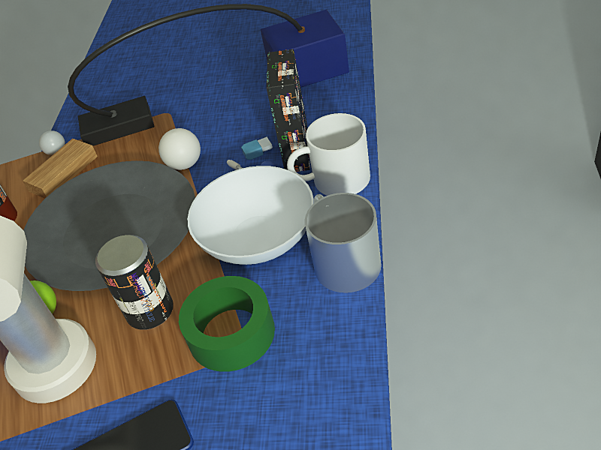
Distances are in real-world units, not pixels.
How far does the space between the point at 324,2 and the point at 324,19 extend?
0.757 feet

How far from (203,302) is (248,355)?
9.5 centimetres

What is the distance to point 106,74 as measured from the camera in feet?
4.50

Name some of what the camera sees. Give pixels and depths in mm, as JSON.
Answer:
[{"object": "plate", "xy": [104, 217], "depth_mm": 1071}, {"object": "mug", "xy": [343, 226], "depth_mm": 941}]

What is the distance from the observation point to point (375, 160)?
1077mm

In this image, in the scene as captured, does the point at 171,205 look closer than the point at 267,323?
No

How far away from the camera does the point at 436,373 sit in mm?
1674

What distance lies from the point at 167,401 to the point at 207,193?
0.32m

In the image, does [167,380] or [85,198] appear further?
[85,198]

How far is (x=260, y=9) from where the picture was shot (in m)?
1.14

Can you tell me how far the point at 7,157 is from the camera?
2.56 m

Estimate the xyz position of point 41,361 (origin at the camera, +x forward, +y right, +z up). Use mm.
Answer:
(829, -312, -165)

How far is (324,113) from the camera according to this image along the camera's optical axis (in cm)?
117.9

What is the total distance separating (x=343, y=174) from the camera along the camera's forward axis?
1.00 meters

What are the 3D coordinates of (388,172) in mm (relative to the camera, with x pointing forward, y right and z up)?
(2192, 281, 166)

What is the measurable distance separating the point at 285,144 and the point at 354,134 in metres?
0.11

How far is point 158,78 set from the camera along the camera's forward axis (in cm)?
133.3

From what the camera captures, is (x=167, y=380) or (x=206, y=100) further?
(x=206, y=100)
